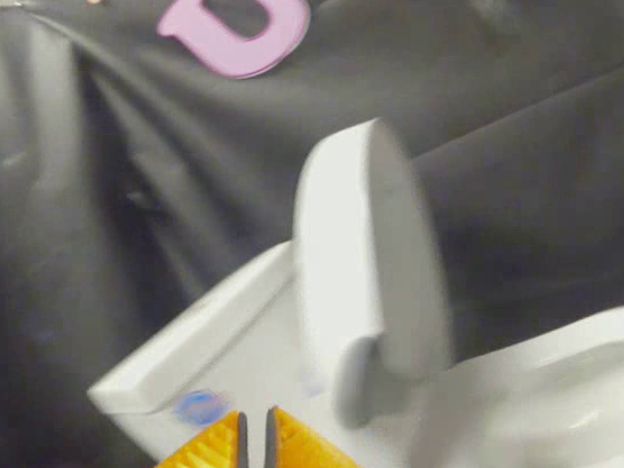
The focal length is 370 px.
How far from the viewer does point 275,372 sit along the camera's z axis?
1.178ft

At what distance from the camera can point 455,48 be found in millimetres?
550

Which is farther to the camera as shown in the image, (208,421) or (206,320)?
(206,320)

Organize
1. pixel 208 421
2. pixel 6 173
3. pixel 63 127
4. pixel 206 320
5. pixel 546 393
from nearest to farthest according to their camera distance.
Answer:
pixel 208 421, pixel 206 320, pixel 546 393, pixel 6 173, pixel 63 127

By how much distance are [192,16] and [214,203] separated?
497 millimetres

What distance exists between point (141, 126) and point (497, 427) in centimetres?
92.8

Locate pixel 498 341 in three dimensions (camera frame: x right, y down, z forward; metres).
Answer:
(0.413, 0.251, 0.713)

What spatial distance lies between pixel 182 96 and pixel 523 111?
705 mm

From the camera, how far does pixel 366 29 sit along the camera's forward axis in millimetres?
594

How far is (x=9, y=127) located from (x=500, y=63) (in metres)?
0.968

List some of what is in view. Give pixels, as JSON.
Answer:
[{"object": "round white bowl", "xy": [578, 403]}, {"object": "smooth white plastic toilet lid", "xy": [366, 254]}]

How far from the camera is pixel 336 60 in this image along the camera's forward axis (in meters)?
0.644

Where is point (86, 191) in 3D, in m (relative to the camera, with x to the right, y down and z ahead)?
(-0.432, -0.105, 0.633)

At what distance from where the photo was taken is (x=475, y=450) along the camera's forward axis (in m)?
0.372

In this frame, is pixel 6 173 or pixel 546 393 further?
pixel 6 173

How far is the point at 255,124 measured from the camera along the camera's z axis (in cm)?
76.0

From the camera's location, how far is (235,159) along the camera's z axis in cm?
79.1

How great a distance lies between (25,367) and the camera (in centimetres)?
46.8
